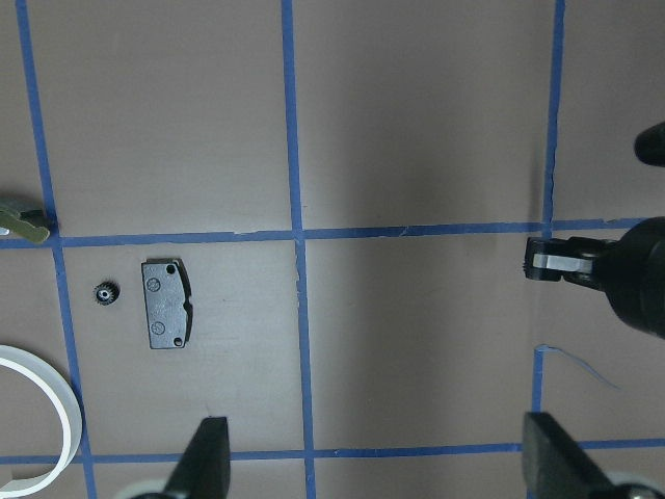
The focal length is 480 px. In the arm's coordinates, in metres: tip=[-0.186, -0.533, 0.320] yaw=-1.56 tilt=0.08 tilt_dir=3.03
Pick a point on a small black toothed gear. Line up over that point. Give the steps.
Small black toothed gear: pixel (107, 291)
Spot straight below the gripper: (351, 250)
Error right in the image ≈ -0.240 m
Error up in the image ≈ -0.036 m
Image right, in the arm's axes = (cos(yaw), sin(yaw)) = (cos(-1.56), sin(-1.56)) = (0.011, -1.000)
Image up, in the arm's axes = (-sin(yaw), cos(yaw)) = (1.000, 0.011)
Move = error right × image right + error up × image up = -0.240 × (0.011, -1.000) + (-0.036) × (1.000, 0.011) = (-0.039, 0.240) m
Target = tip + move = (-0.186, -0.533) + (-0.039, 0.240) = (-0.225, -0.293) m
Length of the move = √((-0.039)² + 0.240²) = 0.243 m
Lined up before moving (within 0.02 m)? 0.243 ≥ 0.02, so no
